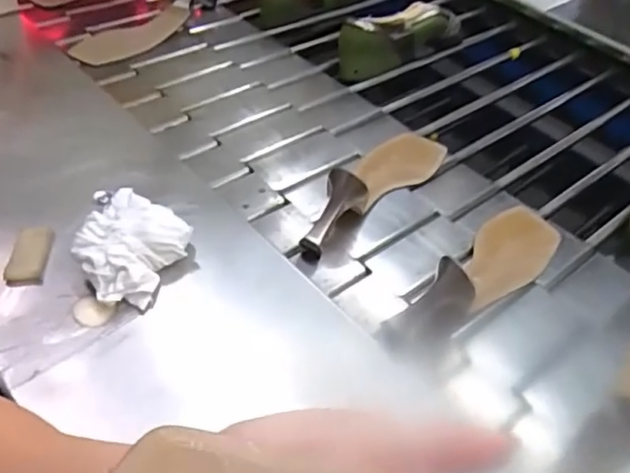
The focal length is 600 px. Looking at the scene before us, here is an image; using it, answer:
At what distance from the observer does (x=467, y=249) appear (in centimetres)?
64.8

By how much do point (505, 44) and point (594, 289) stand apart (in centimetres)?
59.3

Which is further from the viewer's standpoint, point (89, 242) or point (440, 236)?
point (440, 236)

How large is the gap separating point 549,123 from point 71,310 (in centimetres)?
70.3

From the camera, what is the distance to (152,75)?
83.6cm

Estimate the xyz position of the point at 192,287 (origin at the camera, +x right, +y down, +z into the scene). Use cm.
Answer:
(-11.0, 4.6, 53.8)

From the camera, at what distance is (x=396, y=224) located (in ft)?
2.179

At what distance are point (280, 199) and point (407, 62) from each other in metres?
0.406

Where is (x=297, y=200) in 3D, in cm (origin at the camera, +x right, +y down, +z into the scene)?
(-2.0, -4.1, 67.6)

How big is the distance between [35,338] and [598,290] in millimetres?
536

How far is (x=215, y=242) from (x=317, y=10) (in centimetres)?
62.5

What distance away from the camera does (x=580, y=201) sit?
0.970 meters

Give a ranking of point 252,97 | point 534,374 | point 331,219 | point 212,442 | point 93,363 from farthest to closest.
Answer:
point 252,97 > point 331,219 > point 534,374 > point 93,363 > point 212,442

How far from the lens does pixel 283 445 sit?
0.187 metres

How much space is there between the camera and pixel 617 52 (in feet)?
3.327

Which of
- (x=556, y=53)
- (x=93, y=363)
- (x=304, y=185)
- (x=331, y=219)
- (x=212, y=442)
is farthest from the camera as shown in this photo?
(x=556, y=53)

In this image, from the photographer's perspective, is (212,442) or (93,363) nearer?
(212,442)

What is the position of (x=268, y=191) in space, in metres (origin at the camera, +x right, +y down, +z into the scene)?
(-0.053, -0.051, 0.681)

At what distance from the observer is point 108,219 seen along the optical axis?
1.674 ft

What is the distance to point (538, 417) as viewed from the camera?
0.497 metres

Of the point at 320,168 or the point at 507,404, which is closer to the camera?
the point at 507,404

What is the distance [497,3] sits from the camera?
3.635ft

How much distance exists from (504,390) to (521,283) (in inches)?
5.57
